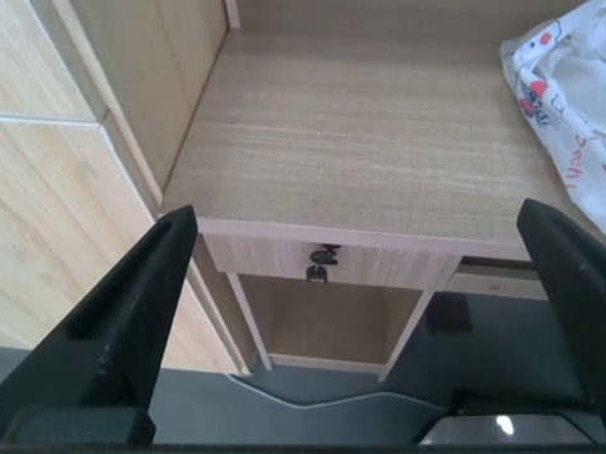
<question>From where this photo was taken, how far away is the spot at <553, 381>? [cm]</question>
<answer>Roughly 99.9 cm from the viewpoint.</answer>
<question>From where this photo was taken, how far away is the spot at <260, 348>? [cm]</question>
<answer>Roughly 87.3 cm from the viewpoint.</answer>
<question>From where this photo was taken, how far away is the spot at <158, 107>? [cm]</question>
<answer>Roughly 40.7 cm from the viewpoint.</answer>
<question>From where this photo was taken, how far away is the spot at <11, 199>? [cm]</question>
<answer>Roughly 43.0 cm from the viewpoint.</answer>
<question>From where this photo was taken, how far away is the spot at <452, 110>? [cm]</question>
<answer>Roughly 49.7 cm from the viewpoint.</answer>
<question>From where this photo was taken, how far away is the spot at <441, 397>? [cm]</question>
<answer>Roughly 98.4 cm from the viewpoint.</answer>
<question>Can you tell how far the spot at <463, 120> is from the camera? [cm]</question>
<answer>I'd estimate 48.7 cm.</answer>
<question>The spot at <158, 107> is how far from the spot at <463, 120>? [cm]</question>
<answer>Around 34.2 cm.</answer>
